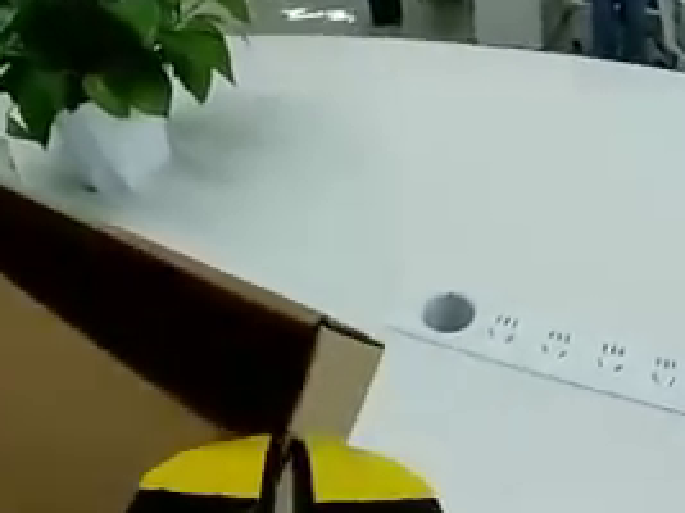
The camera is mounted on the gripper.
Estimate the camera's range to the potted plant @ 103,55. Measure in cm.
About 50.0 centimetres from the camera.
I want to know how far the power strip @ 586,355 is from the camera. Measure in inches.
Approximately 14.0 inches.
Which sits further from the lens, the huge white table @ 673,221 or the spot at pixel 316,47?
the spot at pixel 316,47
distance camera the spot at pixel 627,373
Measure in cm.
Looks like 33.6 centimetres.
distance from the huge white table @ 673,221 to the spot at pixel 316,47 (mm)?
About 734 millimetres, straight-line.
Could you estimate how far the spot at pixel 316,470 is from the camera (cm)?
Roughly 9.8 centimetres.
